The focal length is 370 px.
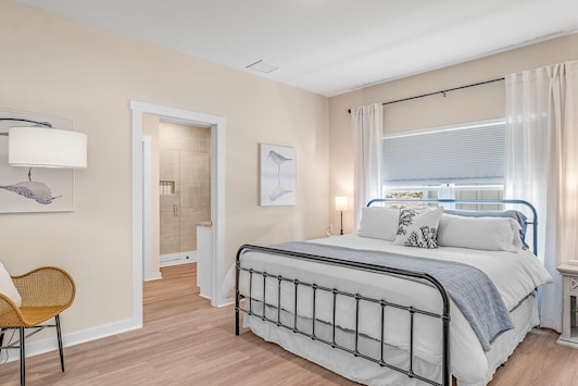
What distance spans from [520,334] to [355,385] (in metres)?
1.57

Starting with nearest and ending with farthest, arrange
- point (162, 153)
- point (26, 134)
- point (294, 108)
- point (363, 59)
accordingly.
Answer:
point (26, 134) < point (363, 59) < point (294, 108) < point (162, 153)

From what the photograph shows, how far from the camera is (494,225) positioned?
10.5 ft

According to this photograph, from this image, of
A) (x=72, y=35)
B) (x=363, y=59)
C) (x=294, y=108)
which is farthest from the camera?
(x=294, y=108)

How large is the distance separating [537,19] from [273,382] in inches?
141

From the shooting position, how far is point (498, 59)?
153 inches

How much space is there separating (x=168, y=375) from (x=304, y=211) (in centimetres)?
302

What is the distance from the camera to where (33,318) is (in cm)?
247

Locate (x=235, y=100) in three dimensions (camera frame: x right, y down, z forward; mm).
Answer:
(-630, -1092, 4487)

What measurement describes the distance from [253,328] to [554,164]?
3.15 meters

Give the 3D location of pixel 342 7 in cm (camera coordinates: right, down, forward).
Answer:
(43, -149, 300)

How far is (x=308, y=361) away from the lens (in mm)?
2806

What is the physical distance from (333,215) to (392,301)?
3.39 m

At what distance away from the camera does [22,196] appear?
9.85ft

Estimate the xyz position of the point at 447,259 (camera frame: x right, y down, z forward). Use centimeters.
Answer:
(120, 50, 277)

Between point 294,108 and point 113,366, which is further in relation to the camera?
point 294,108

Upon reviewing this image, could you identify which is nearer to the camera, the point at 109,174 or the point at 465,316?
the point at 465,316

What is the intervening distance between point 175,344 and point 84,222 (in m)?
1.31

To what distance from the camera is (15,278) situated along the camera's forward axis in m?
2.78

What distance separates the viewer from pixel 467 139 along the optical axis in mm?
4173

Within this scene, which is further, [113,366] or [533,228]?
[533,228]

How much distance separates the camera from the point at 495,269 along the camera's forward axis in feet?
8.55

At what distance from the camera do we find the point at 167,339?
3.31 metres
